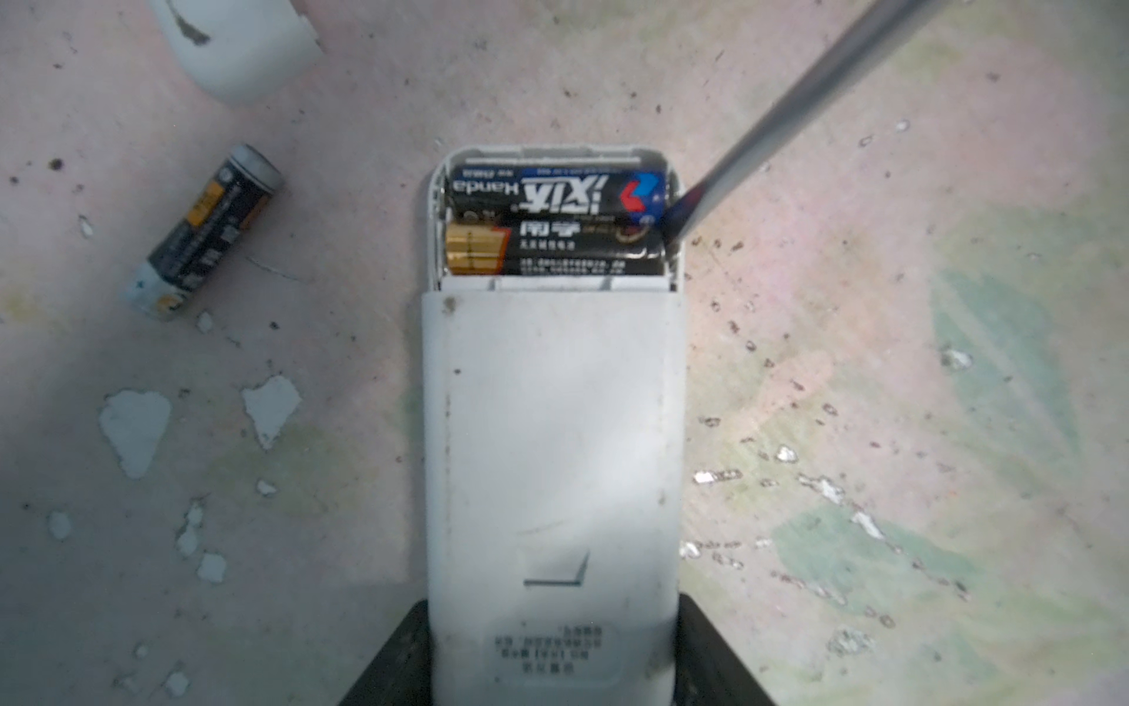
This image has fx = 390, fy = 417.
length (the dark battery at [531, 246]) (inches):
1.8
